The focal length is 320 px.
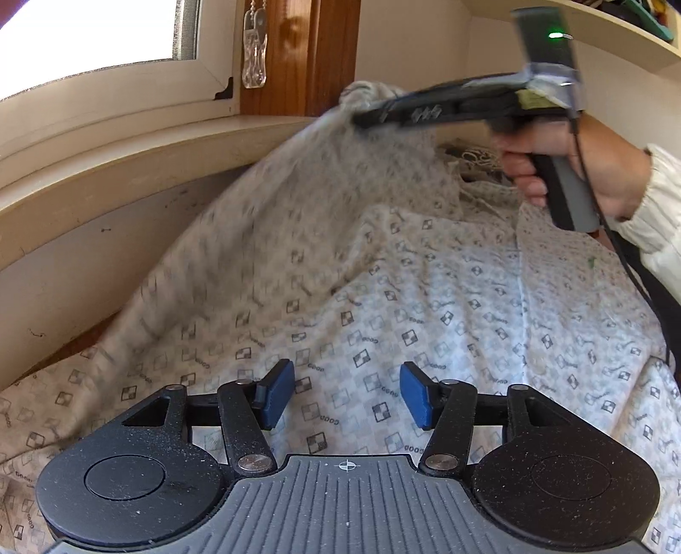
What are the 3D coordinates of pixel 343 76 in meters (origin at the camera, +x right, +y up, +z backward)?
(-0.004, 0.234, -0.296)

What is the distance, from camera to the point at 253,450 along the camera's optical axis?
0.062m

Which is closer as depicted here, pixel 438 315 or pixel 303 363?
pixel 303 363

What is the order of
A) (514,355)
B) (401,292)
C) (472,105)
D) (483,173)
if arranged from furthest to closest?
(483,173) → (401,292) → (514,355) → (472,105)

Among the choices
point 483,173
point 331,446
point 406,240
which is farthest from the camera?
point 483,173

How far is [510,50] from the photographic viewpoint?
0.562 m

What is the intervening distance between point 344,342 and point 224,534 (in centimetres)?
13.8

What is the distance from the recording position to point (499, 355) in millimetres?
168

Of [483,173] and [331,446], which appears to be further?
[483,173]

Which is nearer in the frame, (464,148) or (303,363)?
(303,363)

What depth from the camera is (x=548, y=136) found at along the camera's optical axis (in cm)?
13.7

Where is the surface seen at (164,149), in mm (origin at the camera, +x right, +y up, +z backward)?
(-113, 84, -157)

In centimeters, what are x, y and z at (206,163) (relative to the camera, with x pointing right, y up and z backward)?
(-9.6, 8.3, -18.7)

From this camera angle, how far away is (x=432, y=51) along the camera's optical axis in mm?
481

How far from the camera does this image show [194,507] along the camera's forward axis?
0.042 metres

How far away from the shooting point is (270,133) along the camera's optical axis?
224 millimetres

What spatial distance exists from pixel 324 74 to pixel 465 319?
0.276 metres

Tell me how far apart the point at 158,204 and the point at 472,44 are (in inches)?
33.88

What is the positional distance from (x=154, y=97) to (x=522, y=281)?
0.388 meters

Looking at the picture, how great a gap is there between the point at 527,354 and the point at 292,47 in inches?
13.45

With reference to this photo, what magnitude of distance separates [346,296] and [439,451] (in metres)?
0.148

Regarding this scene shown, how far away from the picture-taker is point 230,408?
78 mm

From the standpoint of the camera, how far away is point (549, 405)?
0.073 m
